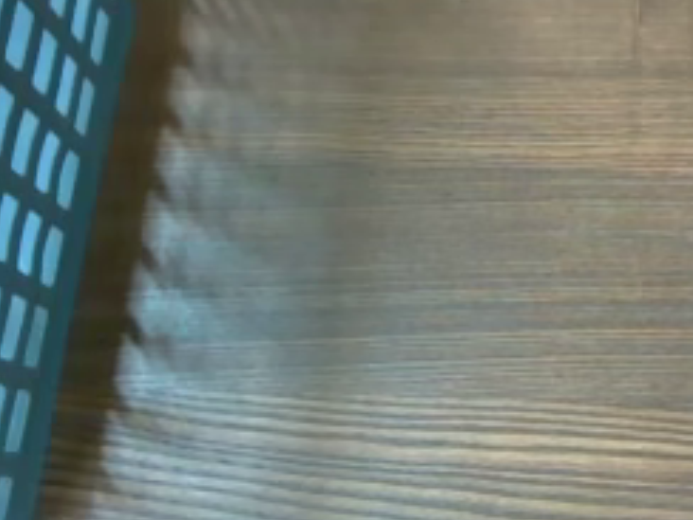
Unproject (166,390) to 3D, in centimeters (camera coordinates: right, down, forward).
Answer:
(-8.3, 6.3, 47.2)

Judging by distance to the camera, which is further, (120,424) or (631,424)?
(120,424)

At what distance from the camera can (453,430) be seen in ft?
1.429

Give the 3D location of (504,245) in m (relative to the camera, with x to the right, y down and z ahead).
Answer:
(0.078, -0.007, 0.453)

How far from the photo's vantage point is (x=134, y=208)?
0.502 meters

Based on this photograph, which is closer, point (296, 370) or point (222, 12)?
point (296, 370)

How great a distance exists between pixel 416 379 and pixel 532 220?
3.81 inches

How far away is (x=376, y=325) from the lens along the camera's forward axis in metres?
0.457

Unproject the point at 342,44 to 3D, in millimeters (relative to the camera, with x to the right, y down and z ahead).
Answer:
(0, -115, 503)

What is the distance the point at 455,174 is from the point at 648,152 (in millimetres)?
99

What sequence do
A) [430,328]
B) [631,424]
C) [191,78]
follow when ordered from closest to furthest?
[631,424]
[430,328]
[191,78]

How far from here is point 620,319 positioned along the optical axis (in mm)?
431

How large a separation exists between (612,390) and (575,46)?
182 millimetres

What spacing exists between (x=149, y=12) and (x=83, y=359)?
0.189 meters

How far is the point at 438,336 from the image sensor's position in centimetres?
44.9

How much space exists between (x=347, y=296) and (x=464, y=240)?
0.208 feet

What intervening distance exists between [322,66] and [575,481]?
0.821 ft

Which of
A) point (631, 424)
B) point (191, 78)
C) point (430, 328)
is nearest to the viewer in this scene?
point (631, 424)

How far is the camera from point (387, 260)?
0.465 meters

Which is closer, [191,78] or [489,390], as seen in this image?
[489,390]

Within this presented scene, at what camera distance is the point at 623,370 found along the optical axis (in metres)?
0.424

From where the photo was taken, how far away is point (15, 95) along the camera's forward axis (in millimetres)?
400

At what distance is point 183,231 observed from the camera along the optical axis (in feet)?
1.618
